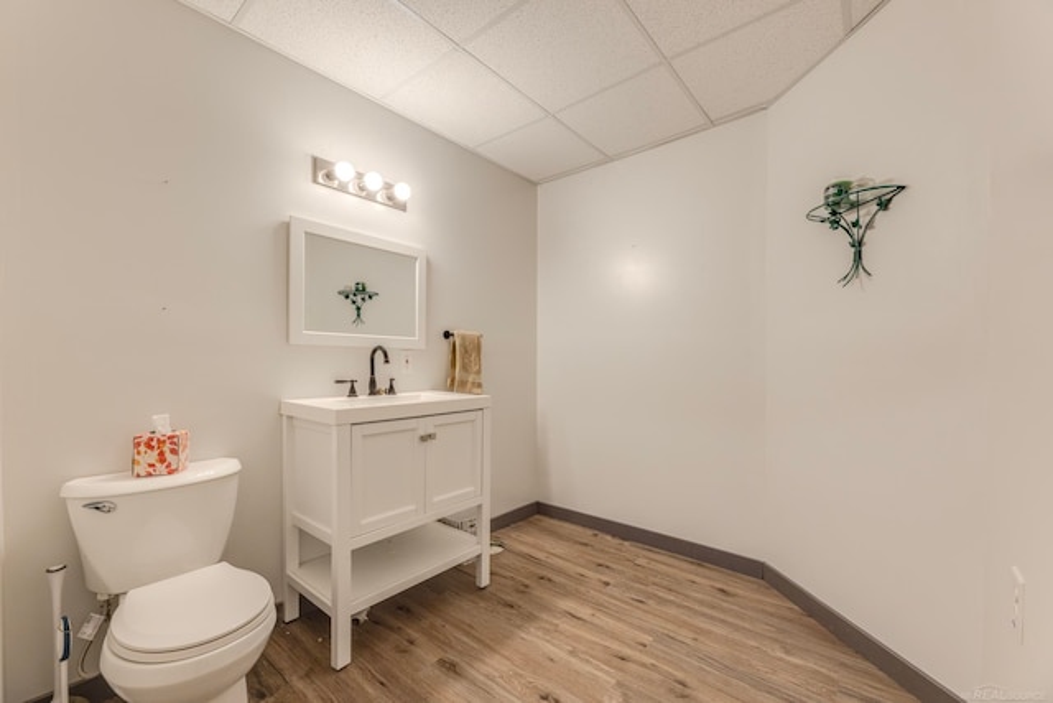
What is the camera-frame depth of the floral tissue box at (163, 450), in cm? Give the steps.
Edge pixels: (132, 453), (188, 453)
Physical size across the view ≈ 18.5 cm
Size in the image = 188 - 132 = 56 px
Focal length ≈ 410 px
Distance = focal length * physical size / size in the image = 410 * 18.5 / 56 = 135.4 cm
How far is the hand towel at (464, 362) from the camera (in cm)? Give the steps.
Edge pixels: (465, 331), (464, 393)
Physical size across the view ≈ 36.5 cm
Size in the image = sqrt((465 - 464)^2 + (393 - 331)^2) = 62 px
Distance = focal length * physical size / size in the image = 410 * 36.5 / 62 = 241.4 cm
